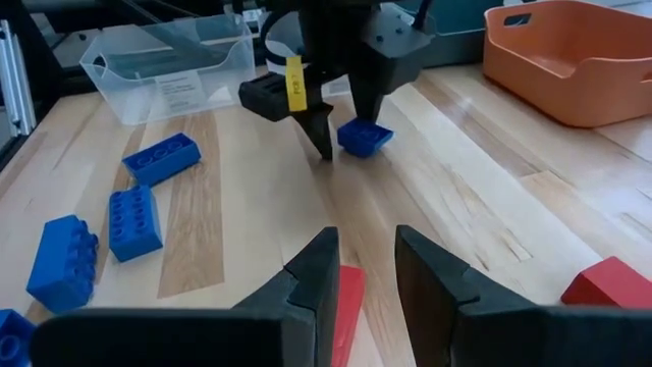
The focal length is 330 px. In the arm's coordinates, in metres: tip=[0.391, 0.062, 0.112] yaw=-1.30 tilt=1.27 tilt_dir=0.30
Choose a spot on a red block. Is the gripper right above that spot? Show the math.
Red block: at (609, 284)
Where the gripper would land: below the image
Gap right in the image ~ 0.138 m
Gap up in the image ~ 0.038 m
Image right, in the arm's axes = (cos(yaw), sin(yaw)) = (cos(-1.30), sin(-1.30)) = (0.267, -0.964)
Image up, in the arm's axes = (-sin(yaw), cos(yaw)) = (0.964, 0.267)
Move = gap right * image right + gap up * image up = 0.138 * (0.267, -0.964) + 0.038 * (0.964, 0.267) = (0.073, -0.123) m
New position = tip + move = (0.391, 0.062) + (0.073, -0.123) = (0.464, -0.061) m
Distance to move = sqrt(0.073**2 + (-0.123)**2) = 0.143 m
Lined up (within 0.02 m)? 0.143 >= 0.02, so no
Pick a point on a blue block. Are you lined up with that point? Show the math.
Blue block: at (59, 284)
Where the gripper would land: below the image
Gap right in the image ~ -0.192 m
Gap up in the image ~ 0.051 m
Image right, in the arm's axes = (cos(yaw), sin(yaw)) = (cos(-1.30), sin(-1.30)) = (0.267, -0.964)
Image up, in the arm's axes = (-sin(yaw), cos(yaw)) = (0.964, 0.267)
Move = gap right * image right + gap up * image up = -0.192 * (0.267, -0.964) + 0.051 * (0.964, 0.267) = (-0.002, 0.199) m
New position = tip + move = (0.391, 0.062) + (-0.002, 0.199) = (0.389, 0.261) m
Distance to move = sqrt((-0.002)**2 + 0.199**2) = 0.199 m
Lined up (within 0.02 m)? 0.199 >= 0.02, so no
